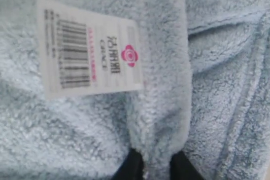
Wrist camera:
Operator: To get the tool pointing straight at the white barcode label located at x=88, y=50, which way do I go and by how much?
(A) 27 millimeters right / 56 millimeters down
(B) 27 millimeters right / 56 millimeters up
(C) 27 millimeters left / 56 millimeters up
(D) 27 millimeters left / 56 millimeters down
Robot: (C) 27 millimeters left / 56 millimeters up
Operator: alignment move for the towel located at x=232, y=90?
(A) 39 millimeters left / 33 millimeters up
(B) 39 millimeters right / 33 millimeters down
(C) 39 millimeters left / 33 millimeters down
(D) 39 millimeters right / 33 millimeters up
Robot: (D) 39 millimeters right / 33 millimeters up
Operator: What is the projected distance from the fingertips to the towel located at x=232, y=90 along the approach direction?
Robot: 16 millimeters
